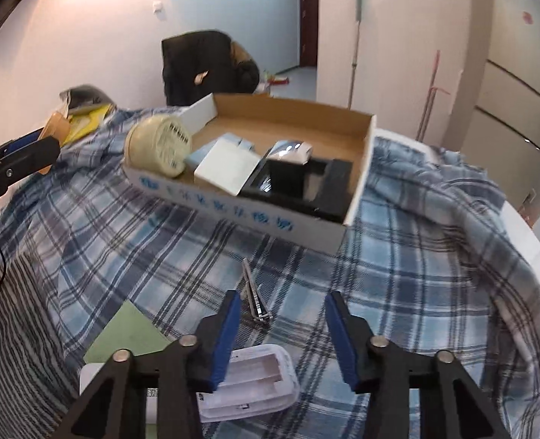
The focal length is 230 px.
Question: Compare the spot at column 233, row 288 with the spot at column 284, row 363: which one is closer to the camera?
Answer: I'd say the spot at column 284, row 363.

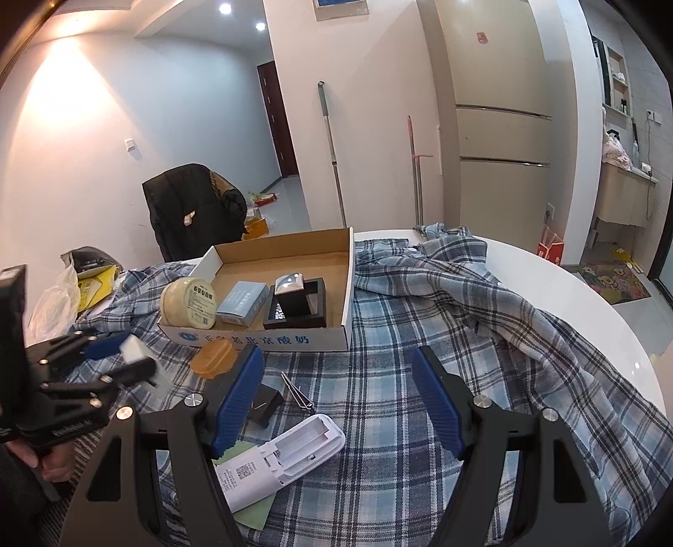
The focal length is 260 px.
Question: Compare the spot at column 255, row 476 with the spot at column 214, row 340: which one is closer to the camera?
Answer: I'd say the spot at column 255, row 476.

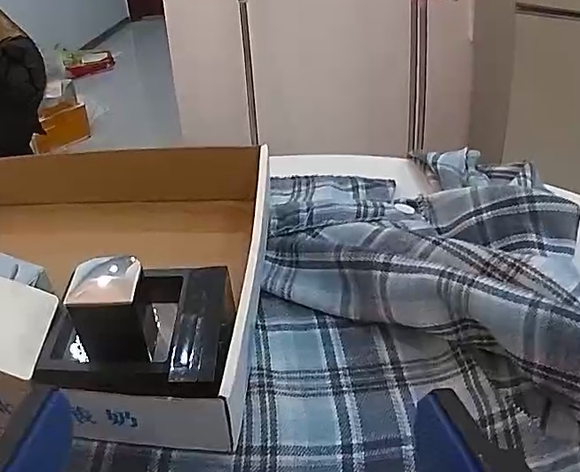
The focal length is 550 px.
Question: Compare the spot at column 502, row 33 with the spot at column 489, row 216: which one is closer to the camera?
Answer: I'd say the spot at column 489, row 216.

